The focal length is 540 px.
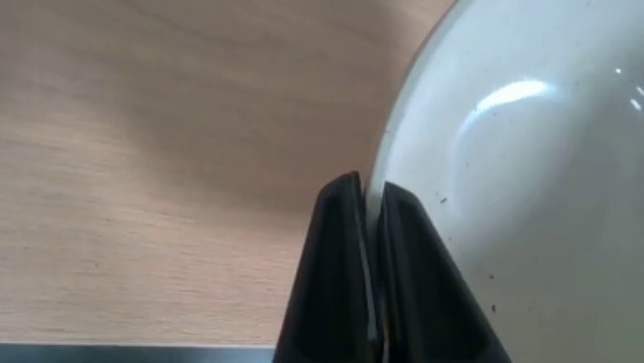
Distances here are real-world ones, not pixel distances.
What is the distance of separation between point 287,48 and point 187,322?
9.7 cm

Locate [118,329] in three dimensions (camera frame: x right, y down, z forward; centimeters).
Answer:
(-5.5, 4.0, 14.3)

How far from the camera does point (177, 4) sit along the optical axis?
0.169 meters

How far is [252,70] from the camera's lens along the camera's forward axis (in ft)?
0.591

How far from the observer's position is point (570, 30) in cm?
16.5

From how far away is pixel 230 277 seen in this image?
16.3 cm

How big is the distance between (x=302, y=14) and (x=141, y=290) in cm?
11.0

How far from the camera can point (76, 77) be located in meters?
0.149

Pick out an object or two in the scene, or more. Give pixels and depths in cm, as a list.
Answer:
- large cream bowl [628, 203]: 18.7 cm

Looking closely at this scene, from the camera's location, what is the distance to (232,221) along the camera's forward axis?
167mm

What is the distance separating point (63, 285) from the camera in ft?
0.450

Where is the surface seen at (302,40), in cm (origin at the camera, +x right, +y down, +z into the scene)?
(-0.7, -4.9, 19.4)

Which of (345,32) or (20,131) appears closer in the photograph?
(20,131)

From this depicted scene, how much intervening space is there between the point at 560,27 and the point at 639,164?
6.1 centimetres

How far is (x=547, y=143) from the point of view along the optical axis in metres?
0.184

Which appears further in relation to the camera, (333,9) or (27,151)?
(333,9)

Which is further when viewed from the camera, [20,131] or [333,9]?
[333,9]

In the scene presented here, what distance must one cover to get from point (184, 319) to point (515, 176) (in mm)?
117
